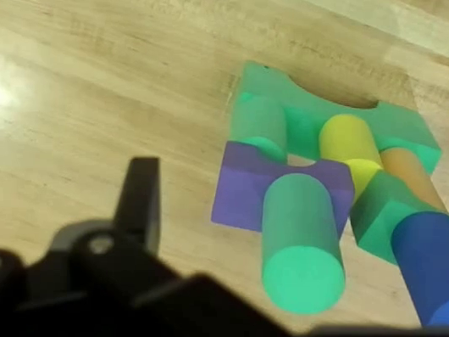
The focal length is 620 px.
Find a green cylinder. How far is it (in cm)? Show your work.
Location: (301, 242)
Edge pixels: (262, 243), (338, 243)
Apparent size = 338 - 262 = 76 px
Actual size ≈ 3.6 cm
Distance from the camera = focal length × actual size / apparent size = 620 × 3.6 / 76 = 29.4 cm
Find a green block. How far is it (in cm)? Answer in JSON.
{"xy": [398, 125], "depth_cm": 47.8}
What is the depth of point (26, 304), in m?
0.107
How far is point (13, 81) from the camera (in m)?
0.543
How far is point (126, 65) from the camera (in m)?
0.529
